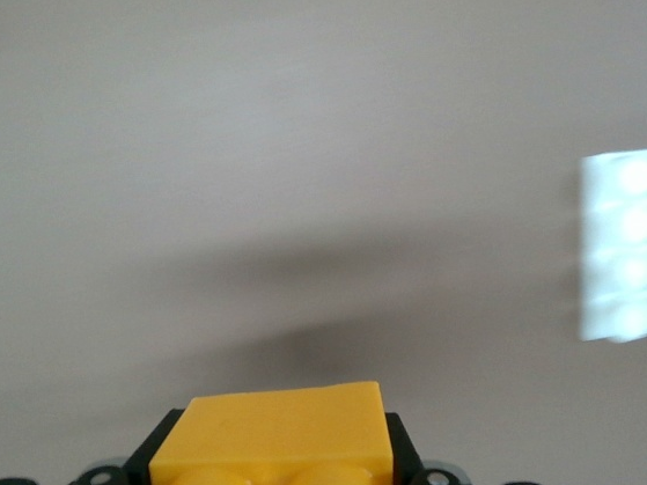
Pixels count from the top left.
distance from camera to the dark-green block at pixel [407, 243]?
This image doesn't seem to have a dark-green block in it.
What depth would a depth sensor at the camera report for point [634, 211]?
It's 30.4 cm away.
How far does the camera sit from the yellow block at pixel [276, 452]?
About 11.3 cm.
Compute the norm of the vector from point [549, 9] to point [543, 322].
20.2 cm
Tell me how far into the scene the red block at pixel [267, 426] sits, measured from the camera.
I can't spot any red block.
